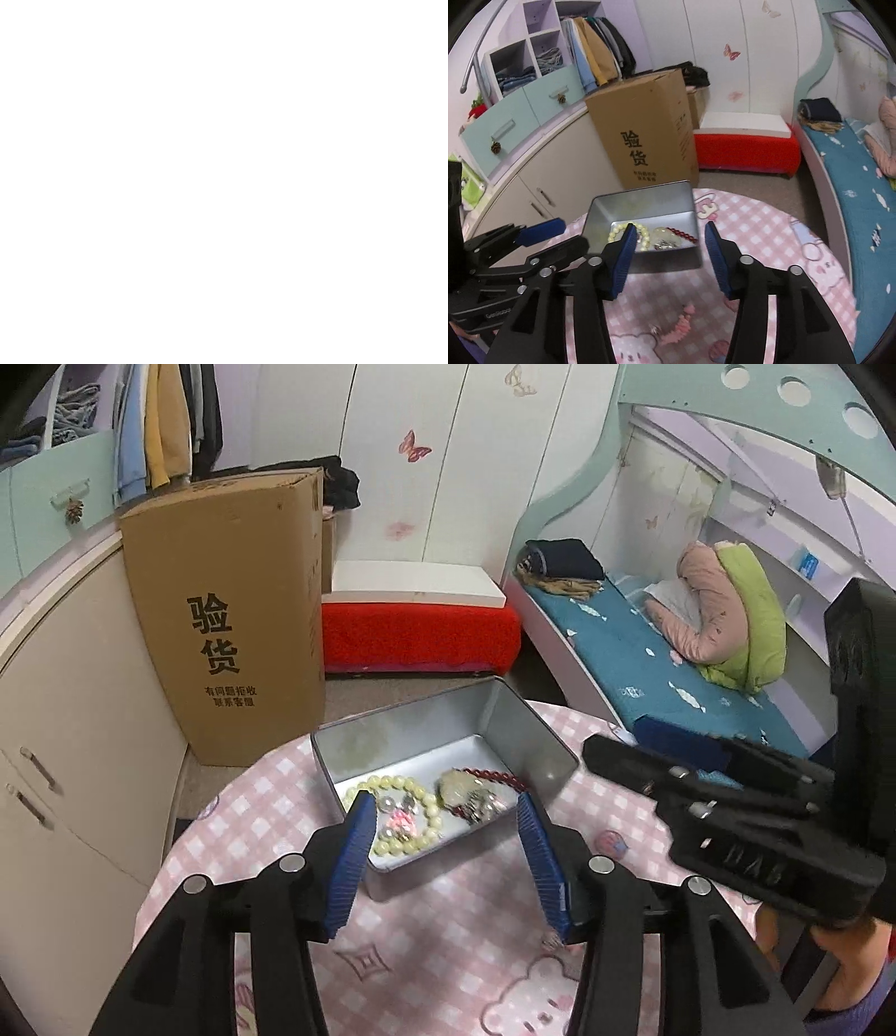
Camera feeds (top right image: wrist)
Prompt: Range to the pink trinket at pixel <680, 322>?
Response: 15.0 centimetres or so.

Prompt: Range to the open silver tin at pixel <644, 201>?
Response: 24.6 centimetres or so.

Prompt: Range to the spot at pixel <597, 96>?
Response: 70.4 centimetres or so.

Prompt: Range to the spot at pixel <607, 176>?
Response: 103.5 centimetres or so.

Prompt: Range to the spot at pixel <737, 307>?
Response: 15.2 centimetres or so.

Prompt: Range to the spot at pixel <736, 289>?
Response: 6.0 centimetres or so.

